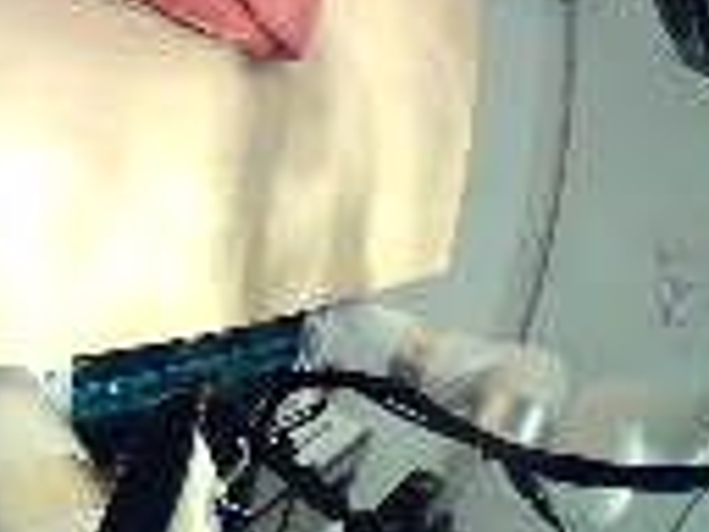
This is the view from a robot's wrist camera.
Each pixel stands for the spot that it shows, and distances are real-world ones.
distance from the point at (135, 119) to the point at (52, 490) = 22.6 cm
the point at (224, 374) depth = 48.0 cm
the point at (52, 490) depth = 16.8 cm
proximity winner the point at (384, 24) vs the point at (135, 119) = the point at (135, 119)
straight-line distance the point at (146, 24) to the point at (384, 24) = 33.9 cm
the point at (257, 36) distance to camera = 26.8 cm
